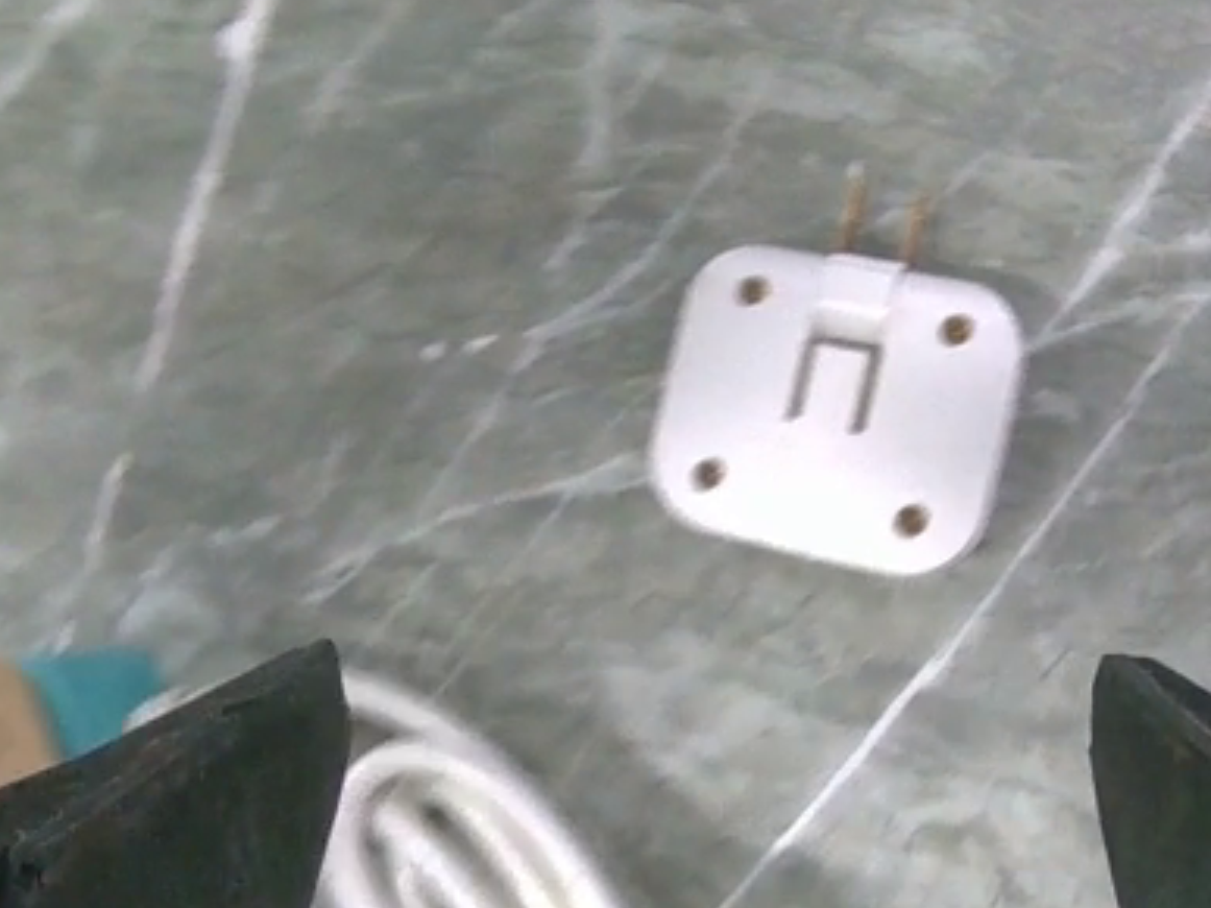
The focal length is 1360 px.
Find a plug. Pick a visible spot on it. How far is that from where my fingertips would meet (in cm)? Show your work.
Where the fingertips would meet: at (719, 684), depth ≈ 14.9 cm
Plug: at (837, 405), depth ≈ 25.3 cm
Forward = object depth − fingertip depth = 25.3 − 14.9 = 10.4 cm
Right of the fingertips ≈ 1.8 cm
Down from the fingertips ≈ -3.9 cm
Straight-line distance = √(forward² + right² + down²) = √(10.4² + 1.8² + (-3.9)²) = 11.3 cm
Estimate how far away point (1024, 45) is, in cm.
26.5
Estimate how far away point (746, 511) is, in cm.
25.6
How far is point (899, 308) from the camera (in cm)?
25.2
